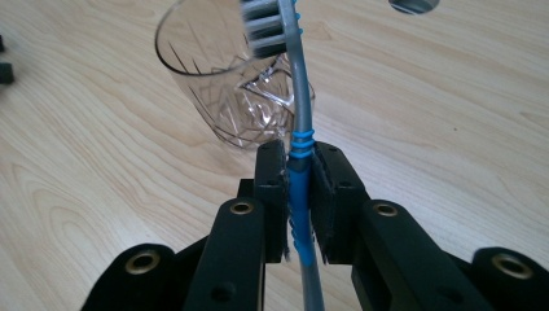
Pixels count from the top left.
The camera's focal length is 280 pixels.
lens-to-wooden table seen at (453,130) distance ... 223 mm
the toothbrush seen at (298,169) range from camera ... 93 mm
lens-to-point (518,48) distance ... 247 mm
range delta point (34,33) minus point (466,231) ... 174 mm
3D dist the wooden table seen at (453,130) to point (545,198) ... 73 mm
lens-to-point (108,189) distance ... 246 mm
